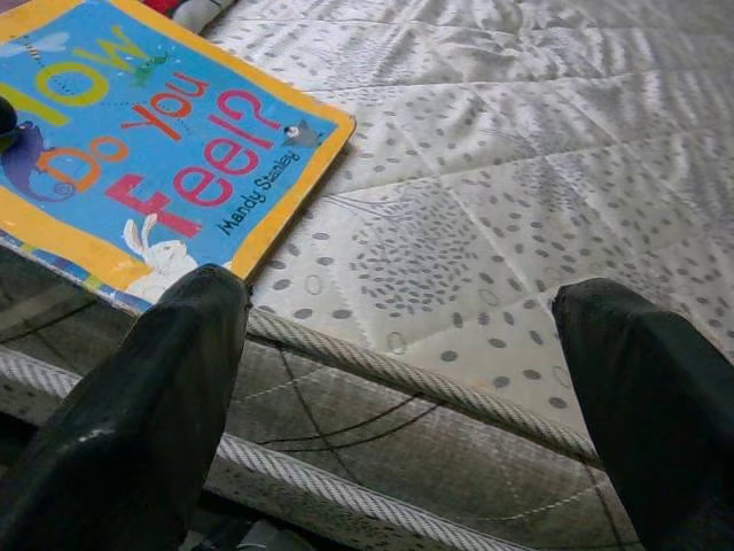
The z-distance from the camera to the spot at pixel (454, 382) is 208 millimeters.
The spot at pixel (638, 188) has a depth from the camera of 351 millimeters.
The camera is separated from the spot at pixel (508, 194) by 304 millimeters.
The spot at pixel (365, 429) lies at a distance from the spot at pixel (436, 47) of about 341 millimeters.
